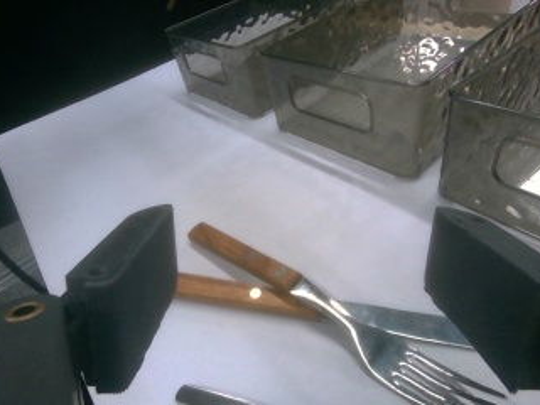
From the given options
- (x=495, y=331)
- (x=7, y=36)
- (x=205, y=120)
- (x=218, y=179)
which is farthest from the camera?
(x=7, y=36)

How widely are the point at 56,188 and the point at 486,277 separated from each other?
1.264ft

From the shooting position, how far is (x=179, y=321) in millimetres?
220

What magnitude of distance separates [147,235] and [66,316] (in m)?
0.023

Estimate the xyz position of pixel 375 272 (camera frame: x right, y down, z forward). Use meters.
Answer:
(0.063, 0.042, 0.221)

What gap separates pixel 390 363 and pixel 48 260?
257mm

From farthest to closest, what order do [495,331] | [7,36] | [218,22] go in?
[7,36] → [218,22] → [495,331]

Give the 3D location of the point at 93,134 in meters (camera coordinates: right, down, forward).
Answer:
(-0.212, -0.082, 0.437)

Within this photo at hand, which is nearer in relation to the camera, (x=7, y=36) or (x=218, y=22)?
(x=218, y=22)

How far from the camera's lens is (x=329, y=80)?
0.269 metres

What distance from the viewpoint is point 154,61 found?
130.6 centimetres

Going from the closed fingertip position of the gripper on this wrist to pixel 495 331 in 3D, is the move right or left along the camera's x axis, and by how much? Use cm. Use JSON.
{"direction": "right", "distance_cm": 3.9}

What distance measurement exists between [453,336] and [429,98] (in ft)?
0.465

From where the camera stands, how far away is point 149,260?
0.079 m

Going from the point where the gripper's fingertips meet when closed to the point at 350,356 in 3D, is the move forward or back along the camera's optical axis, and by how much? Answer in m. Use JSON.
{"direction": "forward", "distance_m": 0.074}

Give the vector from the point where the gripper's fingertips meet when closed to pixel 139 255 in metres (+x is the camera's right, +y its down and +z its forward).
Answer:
(-0.035, 0.004, -0.038)

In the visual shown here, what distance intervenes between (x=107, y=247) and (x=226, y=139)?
1.000 ft

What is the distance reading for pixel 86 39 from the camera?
1163 millimetres

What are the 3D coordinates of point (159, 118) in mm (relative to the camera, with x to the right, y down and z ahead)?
(-132, -99, 435)

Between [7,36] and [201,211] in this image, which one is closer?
[201,211]

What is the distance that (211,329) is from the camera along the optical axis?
0.696 ft

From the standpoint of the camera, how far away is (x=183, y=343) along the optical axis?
20.9 centimetres

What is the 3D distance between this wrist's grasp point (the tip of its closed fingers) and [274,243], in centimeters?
14.3

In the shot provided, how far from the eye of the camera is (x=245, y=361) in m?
0.194

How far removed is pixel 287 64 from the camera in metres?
0.294

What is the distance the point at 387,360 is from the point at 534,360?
119 mm

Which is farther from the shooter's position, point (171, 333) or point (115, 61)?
point (115, 61)
